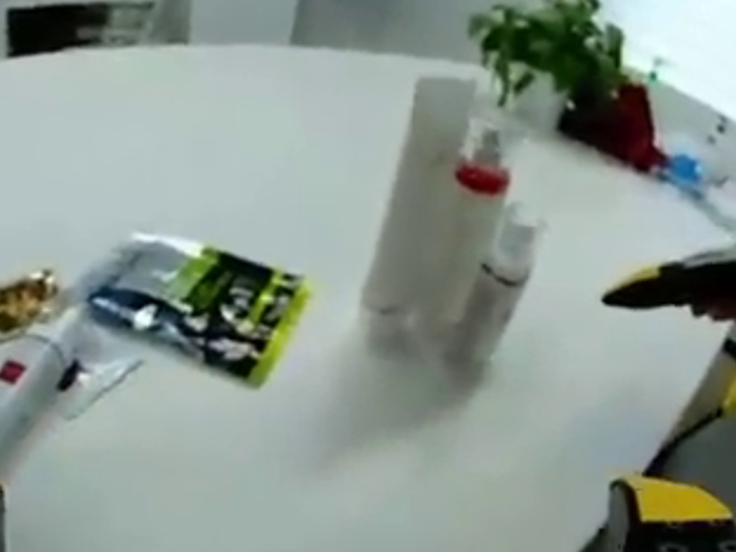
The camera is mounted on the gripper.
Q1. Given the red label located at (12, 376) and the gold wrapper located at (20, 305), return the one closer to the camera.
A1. The red label

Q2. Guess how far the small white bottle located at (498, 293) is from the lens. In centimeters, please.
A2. 31.2cm

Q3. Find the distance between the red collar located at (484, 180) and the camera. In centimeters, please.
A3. 31.7cm

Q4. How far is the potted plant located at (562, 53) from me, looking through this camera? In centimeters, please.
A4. 92.1cm

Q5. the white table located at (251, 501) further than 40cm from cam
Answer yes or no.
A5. No

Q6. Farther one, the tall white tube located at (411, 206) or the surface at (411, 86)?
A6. The surface at (411, 86)

